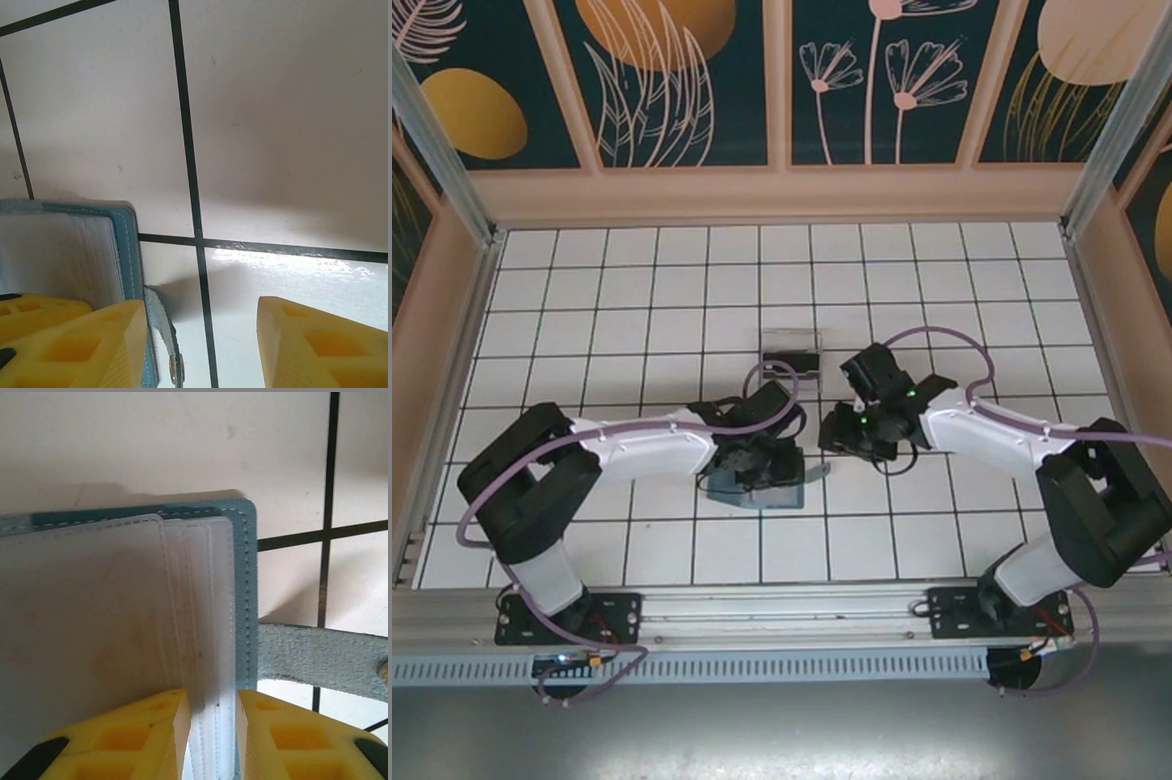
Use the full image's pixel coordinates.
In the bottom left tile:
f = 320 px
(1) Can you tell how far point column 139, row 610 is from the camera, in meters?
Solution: About 0.082 meters
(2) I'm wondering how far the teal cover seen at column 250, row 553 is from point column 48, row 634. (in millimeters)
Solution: About 57 millimeters
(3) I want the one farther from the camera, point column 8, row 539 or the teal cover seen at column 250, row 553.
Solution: The teal cover seen at column 250, row 553
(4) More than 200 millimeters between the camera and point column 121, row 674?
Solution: No
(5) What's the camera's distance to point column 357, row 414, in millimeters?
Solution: About 99 millimeters
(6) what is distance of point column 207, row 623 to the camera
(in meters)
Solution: About 0.090 meters
